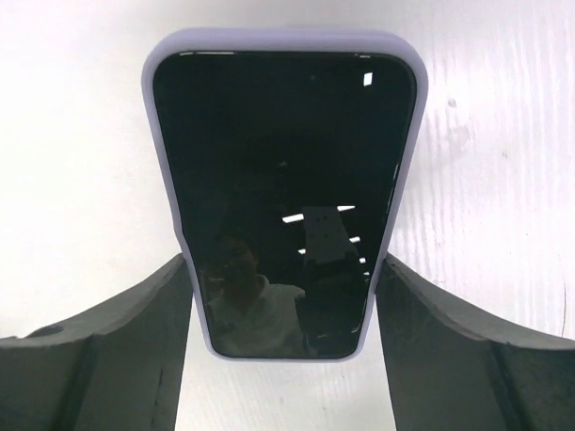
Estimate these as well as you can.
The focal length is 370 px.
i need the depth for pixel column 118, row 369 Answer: 7.8 cm
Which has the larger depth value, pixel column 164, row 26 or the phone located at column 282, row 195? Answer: Pixel column 164, row 26
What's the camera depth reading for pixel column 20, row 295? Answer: 24.8 cm
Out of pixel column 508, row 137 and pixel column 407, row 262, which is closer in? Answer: Pixel column 508, row 137
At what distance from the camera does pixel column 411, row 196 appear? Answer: 18.0 cm
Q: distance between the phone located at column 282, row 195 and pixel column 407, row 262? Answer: 10.4 cm
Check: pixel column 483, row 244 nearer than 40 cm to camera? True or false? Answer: True
